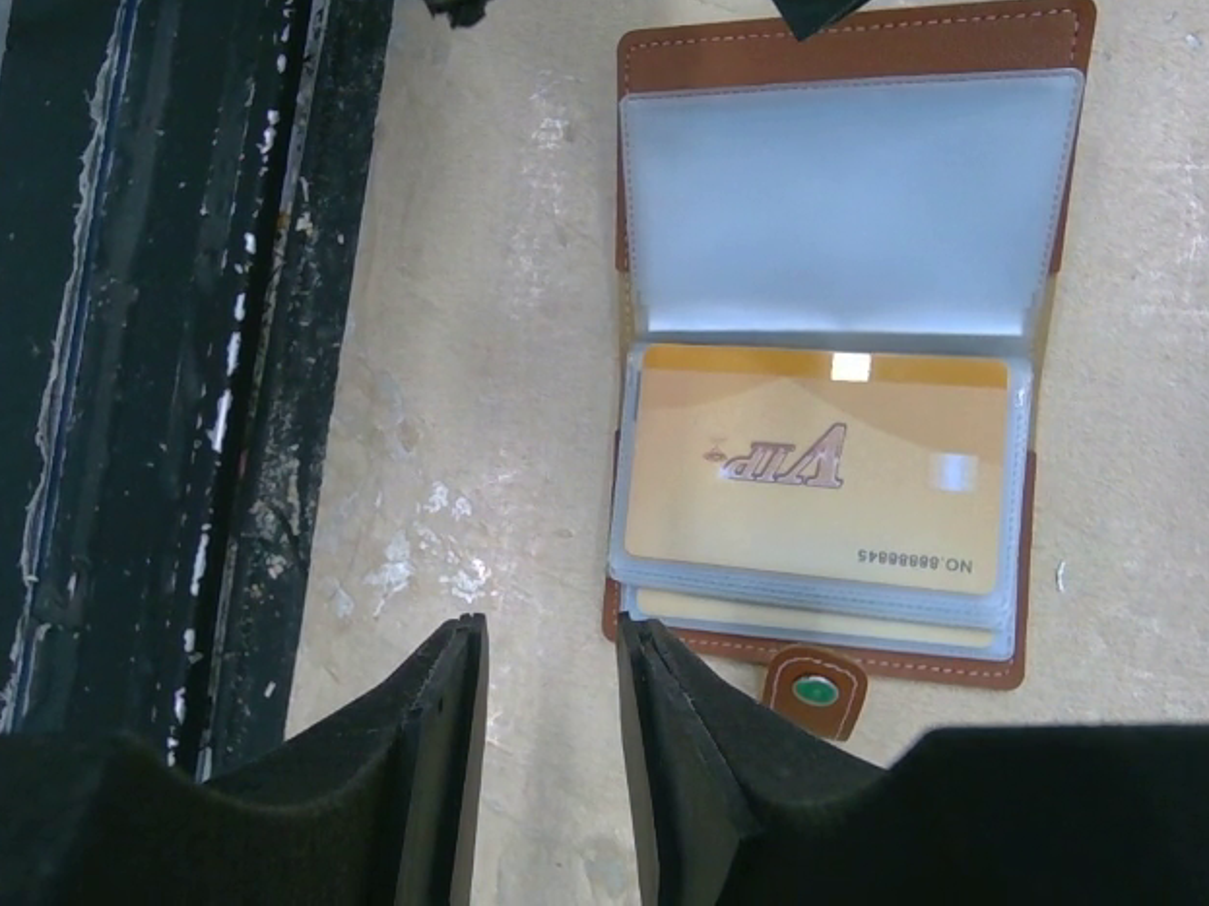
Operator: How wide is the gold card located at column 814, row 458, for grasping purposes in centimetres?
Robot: About 5.4 cm.
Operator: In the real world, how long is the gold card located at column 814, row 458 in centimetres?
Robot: About 8.6 cm.
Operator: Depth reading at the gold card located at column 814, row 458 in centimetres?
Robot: About 20.3 cm.
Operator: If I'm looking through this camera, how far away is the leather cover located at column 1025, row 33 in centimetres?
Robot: About 17.4 cm.
